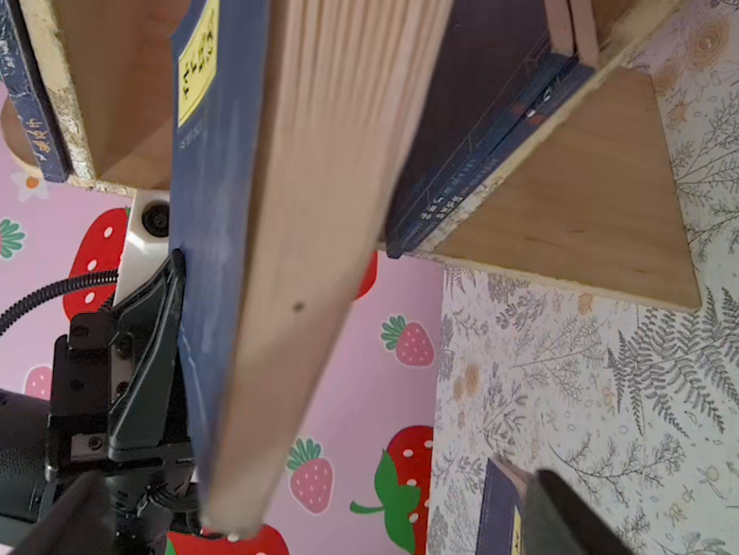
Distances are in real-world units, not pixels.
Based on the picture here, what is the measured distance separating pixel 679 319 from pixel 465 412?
35.6cm

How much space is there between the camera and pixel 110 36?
27.9cm

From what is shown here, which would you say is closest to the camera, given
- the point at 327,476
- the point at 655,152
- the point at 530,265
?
the point at 530,265

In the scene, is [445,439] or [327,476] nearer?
[445,439]

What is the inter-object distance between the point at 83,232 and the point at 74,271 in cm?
5.6

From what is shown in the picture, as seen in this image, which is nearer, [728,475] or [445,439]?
[728,475]

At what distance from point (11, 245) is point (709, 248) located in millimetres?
844

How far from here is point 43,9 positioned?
19.5cm

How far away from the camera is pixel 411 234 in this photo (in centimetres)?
33.7

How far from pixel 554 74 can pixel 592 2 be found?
0.032 metres

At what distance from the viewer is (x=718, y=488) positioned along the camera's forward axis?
401mm

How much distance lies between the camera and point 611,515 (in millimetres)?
489

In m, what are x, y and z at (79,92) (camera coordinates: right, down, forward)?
(-0.141, -0.084, 0.249)

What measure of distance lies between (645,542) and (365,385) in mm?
490

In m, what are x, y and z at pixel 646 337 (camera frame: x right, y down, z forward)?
(0.217, 0.040, 0.475)

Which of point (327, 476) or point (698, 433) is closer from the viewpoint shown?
point (698, 433)

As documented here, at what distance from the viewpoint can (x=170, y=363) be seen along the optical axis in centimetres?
23.7

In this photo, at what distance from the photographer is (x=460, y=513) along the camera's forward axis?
0.735 meters

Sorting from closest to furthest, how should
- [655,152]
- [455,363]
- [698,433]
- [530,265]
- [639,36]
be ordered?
[639,36] < [530,265] < [698,433] < [655,152] < [455,363]

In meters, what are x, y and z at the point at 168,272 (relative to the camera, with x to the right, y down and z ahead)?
(-0.080, -0.002, 0.214)

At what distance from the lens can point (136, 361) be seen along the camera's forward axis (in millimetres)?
242

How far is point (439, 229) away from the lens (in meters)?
0.332

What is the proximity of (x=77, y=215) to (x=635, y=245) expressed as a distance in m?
0.747
